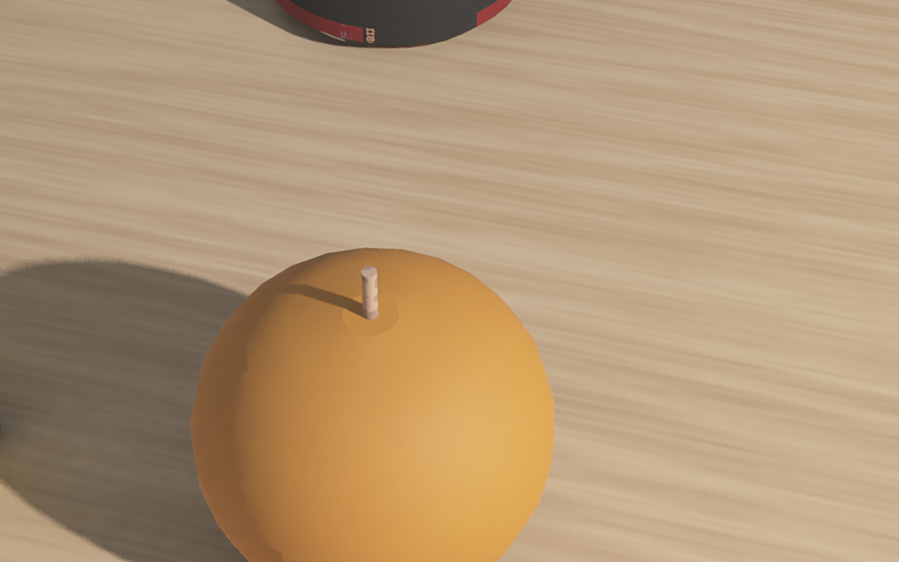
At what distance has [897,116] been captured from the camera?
359 mm

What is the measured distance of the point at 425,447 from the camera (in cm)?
22.0

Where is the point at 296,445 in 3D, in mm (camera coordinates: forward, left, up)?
(220, 24, -26)

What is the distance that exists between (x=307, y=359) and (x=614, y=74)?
173mm

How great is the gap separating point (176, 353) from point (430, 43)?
0.393 ft

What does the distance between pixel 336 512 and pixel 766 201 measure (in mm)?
160

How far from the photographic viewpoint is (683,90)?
0.36 metres

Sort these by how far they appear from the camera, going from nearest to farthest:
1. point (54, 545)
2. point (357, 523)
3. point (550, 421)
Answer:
point (357, 523) → point (550, 421) → point (54, 545)

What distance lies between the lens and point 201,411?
236 millimetres

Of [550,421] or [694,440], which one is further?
[694,440]

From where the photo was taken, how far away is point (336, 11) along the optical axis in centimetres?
36.2

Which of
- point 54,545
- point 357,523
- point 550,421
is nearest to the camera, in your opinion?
point 357,523

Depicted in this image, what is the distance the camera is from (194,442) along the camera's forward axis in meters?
0.24

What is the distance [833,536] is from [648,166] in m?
0.11

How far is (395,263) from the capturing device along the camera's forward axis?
0.787 feet

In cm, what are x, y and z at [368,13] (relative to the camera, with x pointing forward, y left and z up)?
(36.0, 2.1, 6.9)

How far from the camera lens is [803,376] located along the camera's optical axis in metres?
0.30

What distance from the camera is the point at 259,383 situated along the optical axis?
0.739 feet

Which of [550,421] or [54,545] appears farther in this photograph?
[54,545]

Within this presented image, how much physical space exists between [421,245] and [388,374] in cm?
10.5

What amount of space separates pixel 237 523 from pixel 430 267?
2.14 inches

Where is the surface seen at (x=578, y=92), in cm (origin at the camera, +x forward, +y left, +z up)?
(36.3, -3.4, 4.9)
